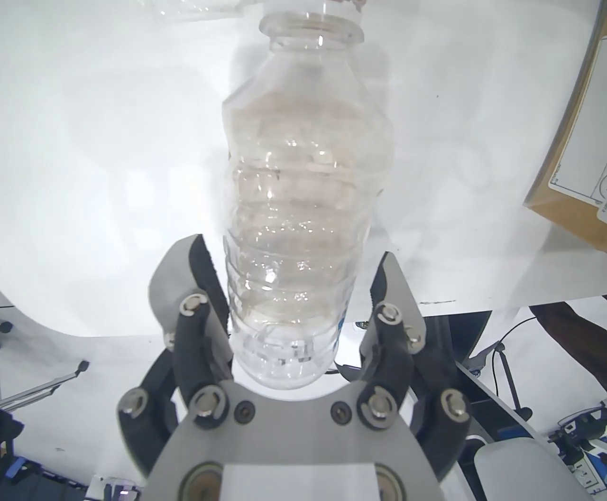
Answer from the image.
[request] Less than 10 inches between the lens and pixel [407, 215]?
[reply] Yes
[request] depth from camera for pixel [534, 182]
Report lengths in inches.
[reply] 5
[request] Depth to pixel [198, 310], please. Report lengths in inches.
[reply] 3
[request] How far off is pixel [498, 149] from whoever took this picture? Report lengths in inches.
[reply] 5
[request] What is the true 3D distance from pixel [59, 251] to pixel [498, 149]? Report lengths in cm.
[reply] 28
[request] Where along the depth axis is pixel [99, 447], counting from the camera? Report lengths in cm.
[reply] 186
